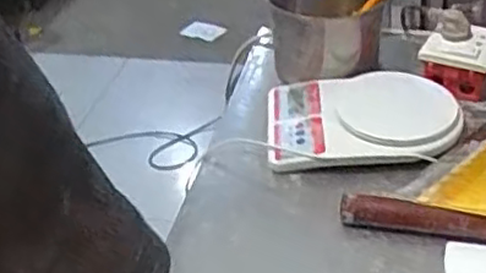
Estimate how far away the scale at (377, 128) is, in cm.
82.6
